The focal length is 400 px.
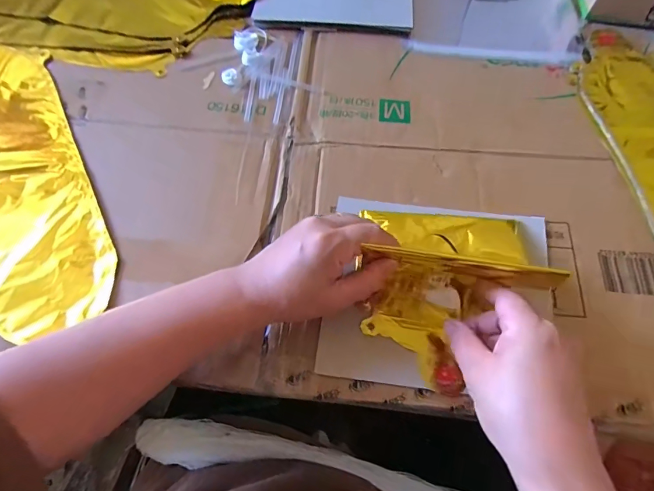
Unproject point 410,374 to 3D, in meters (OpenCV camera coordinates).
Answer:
(0.067, 0.103, 0.318)

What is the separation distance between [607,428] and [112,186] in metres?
0.475

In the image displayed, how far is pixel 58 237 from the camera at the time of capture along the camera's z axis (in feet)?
1.194

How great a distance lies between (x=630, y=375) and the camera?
0.318m

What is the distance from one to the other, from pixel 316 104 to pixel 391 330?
0.849ft

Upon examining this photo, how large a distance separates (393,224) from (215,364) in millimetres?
193

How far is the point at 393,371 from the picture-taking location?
318 millimetres

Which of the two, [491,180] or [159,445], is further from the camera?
[159,445]

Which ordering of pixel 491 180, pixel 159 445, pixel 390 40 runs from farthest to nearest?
pixel 390 40 → pixel 159 445 → pixel 491 180

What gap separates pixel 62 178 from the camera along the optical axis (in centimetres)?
39.1

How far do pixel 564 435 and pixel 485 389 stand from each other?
4.6 cm

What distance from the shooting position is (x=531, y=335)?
23.9 centimetres

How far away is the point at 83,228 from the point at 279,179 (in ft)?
0.619

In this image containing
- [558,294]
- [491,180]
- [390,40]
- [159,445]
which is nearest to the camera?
[558,294]

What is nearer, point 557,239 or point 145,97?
point 557,239

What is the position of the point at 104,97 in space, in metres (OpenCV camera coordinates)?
(-0.250, -0.166, 0.445)

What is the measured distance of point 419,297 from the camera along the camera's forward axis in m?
0.337

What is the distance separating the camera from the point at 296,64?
1.536 feet

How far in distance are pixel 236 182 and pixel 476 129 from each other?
0.254 m

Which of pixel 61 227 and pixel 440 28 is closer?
pixel 61 227

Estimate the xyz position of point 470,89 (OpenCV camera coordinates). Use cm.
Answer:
(15.9, -17.3, 44.0)

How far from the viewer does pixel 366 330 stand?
0.331 m

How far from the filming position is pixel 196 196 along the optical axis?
0.388 metres
